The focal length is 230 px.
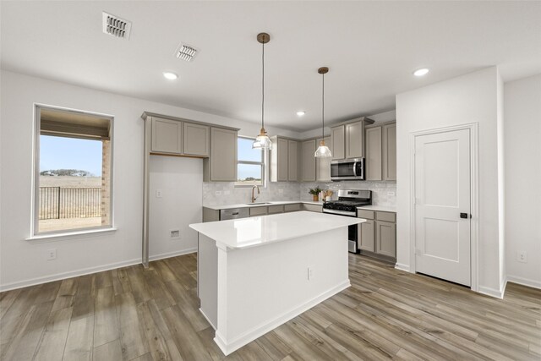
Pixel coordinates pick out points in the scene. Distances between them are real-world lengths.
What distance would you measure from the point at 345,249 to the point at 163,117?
3.45m

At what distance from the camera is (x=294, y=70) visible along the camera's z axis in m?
2.88

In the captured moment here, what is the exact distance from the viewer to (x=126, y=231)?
3713mm

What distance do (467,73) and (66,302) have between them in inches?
217

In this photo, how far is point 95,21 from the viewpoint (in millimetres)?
2014

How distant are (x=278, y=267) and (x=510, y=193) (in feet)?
11.2

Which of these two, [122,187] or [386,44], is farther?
[122,187]

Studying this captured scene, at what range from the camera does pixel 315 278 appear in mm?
2592

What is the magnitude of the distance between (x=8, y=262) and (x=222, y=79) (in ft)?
11.7

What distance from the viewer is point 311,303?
2.51m

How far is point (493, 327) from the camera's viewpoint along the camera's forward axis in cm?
215

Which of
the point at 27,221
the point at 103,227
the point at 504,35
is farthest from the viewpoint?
the point at 103,227

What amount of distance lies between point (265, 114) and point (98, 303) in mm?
3938

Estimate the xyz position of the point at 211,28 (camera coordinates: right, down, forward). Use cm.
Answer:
(-53, -138, 209)

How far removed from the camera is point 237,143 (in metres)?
5.10

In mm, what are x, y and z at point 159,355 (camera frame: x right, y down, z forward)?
(-865, 1362, 1798)

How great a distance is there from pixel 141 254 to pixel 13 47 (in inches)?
119

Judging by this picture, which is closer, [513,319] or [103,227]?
[513,319]

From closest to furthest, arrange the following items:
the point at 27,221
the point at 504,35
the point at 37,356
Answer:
1. the point at 37,356
2. the point at 504,35
3. the point at 27,221

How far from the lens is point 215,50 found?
2.44m

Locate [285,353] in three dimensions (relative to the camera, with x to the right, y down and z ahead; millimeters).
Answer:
(117, 1369, 1824)

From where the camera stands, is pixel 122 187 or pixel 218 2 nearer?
pixel 218 2

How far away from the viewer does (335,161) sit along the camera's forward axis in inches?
197
